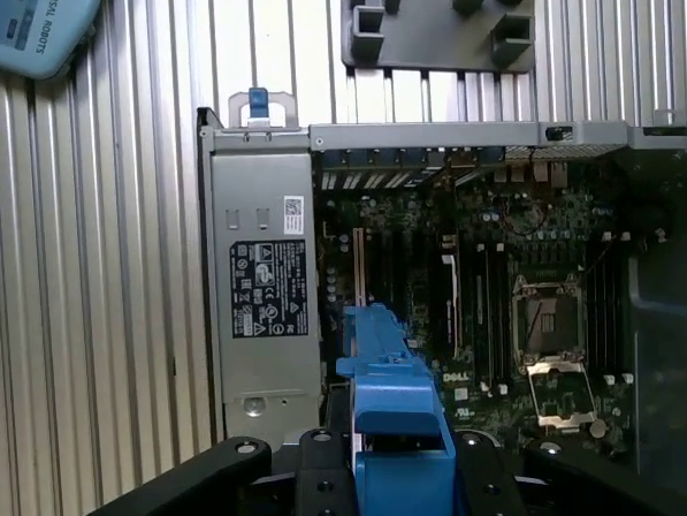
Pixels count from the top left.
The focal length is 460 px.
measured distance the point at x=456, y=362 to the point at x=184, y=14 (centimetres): 45.3
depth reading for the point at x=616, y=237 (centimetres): 47.0
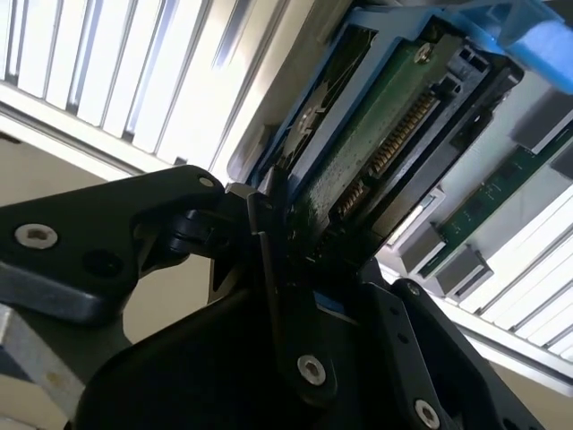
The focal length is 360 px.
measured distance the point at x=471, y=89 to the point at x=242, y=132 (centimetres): 18.5
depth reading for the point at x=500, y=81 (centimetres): 8.3
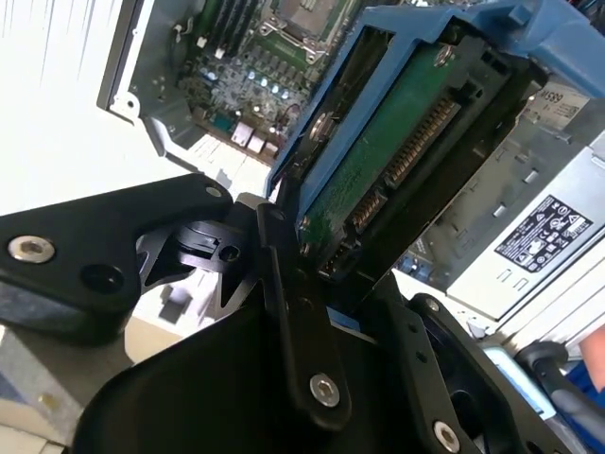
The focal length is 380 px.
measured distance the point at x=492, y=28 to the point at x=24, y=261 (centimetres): 10.5
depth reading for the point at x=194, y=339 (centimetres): 7.4
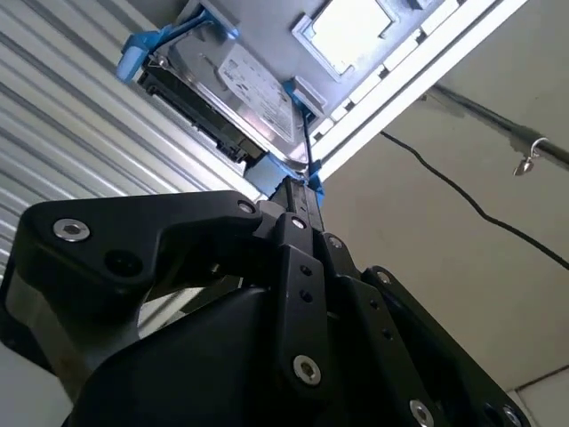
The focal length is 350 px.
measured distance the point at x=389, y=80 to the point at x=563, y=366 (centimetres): 211.3
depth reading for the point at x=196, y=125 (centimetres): 17.3
